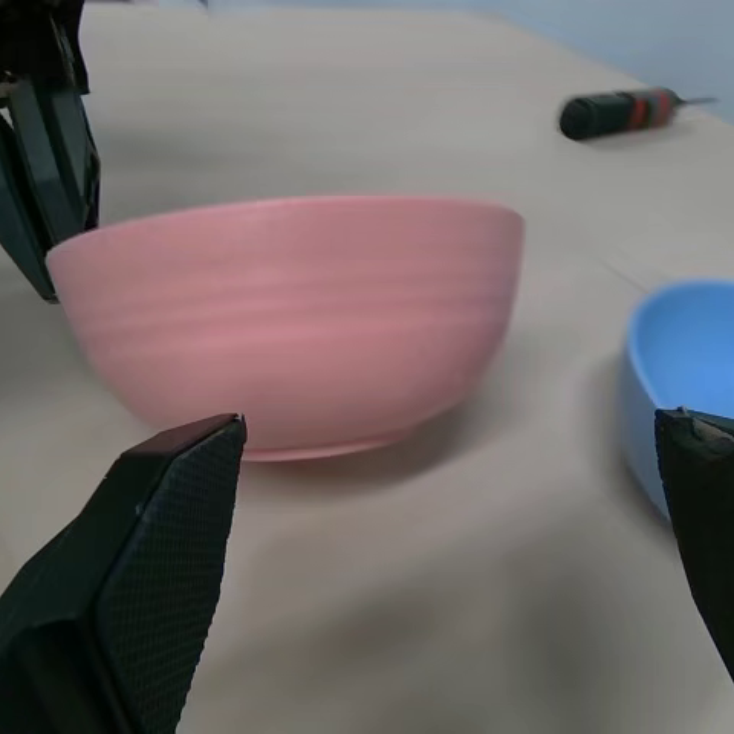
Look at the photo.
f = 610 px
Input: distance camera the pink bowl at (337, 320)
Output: 14 cm or so.
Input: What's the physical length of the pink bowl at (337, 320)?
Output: I make the pink bowl at (337, 320) about 12 cm.
